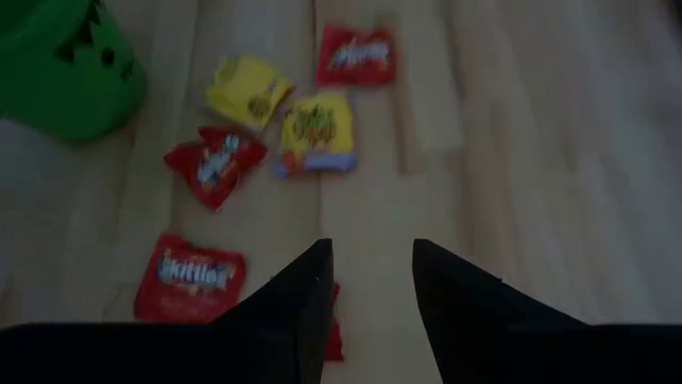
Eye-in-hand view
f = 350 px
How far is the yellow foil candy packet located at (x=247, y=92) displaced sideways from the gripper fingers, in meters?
Roughly 0.10 meters to the left.

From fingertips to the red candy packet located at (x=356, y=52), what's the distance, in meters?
Looks like 0.29 meters.

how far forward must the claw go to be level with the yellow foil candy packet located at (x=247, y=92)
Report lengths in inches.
Looks like 10 inches.

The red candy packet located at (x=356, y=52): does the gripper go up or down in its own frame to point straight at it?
Move up.

